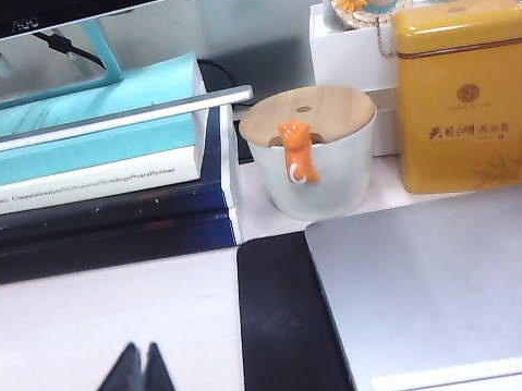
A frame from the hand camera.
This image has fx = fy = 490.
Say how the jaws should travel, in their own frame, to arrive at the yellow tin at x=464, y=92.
Shift 7.6 inches right, 2.4 inches down and 10.3 inches forward.
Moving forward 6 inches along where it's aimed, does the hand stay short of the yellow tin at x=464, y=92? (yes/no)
Yes
